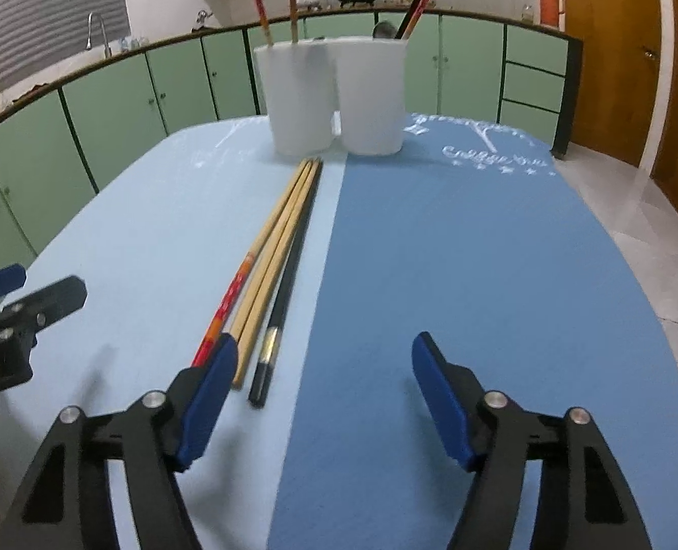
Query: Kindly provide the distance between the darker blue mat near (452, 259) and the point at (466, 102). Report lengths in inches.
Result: I get 69.2 inches.
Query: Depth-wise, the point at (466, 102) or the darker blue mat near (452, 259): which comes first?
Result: The darker blue mat near (452, 259) is the nearer one.
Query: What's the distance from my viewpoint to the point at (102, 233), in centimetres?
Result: The camera is 24.1 centimetres from the point at (102, 233).
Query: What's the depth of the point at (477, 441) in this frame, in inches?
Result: Roughly 2.5 inches.
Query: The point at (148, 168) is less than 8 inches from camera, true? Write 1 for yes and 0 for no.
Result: 0
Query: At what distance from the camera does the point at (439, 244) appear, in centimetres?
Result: About 19.9 centimetres.
